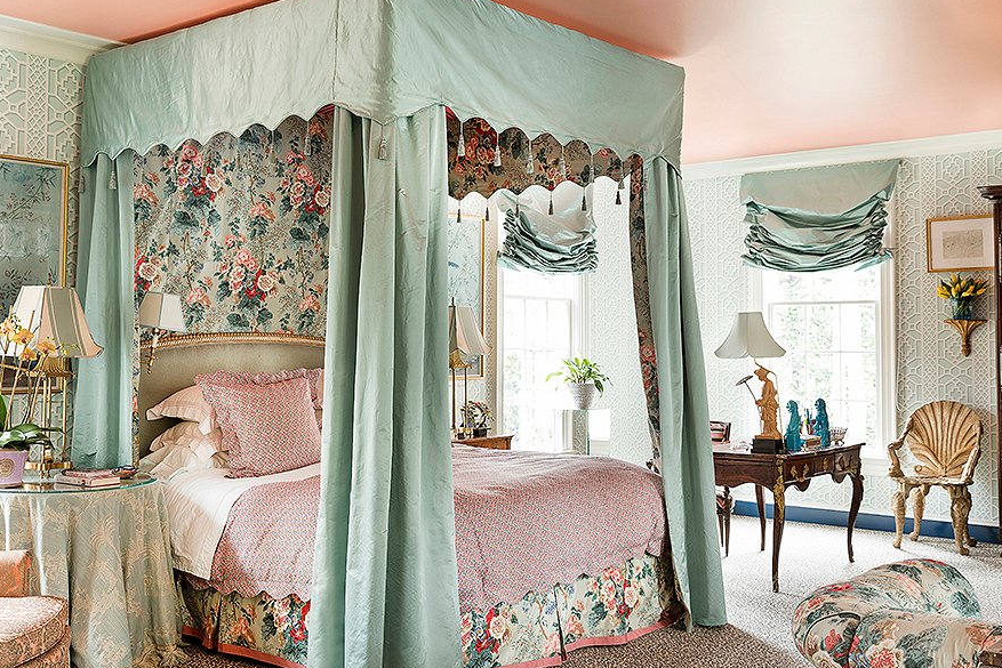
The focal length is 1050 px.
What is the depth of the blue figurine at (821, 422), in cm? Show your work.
Opposite edges: (818, 398), (825, 447)
Physical span: about 29.1 cm
Span in the image = sqrt((825 - 818)^2 + (447 - 398)^2) = 49 px
Distance from the camera = focal length * physical span / span in the image = 1050 * 29.1 / 49 = 623.6 cm
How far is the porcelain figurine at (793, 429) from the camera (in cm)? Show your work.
Opposite edges: (793, 400), (793, 452)
Physical span: about 28.7 cm
Span in the image = 452 - 400 = 52 px
Distance from the camera = focal length * physical span / span in the image = 1050 * 28.7 / 52 = 579.5 cm
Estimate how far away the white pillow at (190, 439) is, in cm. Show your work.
Opposite edges: (151, 442), (223, 449)
Physical span: about 33.4 cm
Span in the image = sqrt((223 - 151)^2 + (449 - 442)^2) = 72 px
Distance from the camera = focal length * physical span / span in the image = 1050 * 33.4 / 72 = 487.1 cm
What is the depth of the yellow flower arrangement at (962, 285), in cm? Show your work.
Opposite edges: (936, 287), (988, 285)
Physical span: about 34.9 cm
Span in the image = sqrt((988 - 936)^2 + (287 - 285)^2) = 52 px
Distance from the camera = focal length * physical span / span in the image = 1050 * 34.9 / 52 = 704.7 cm
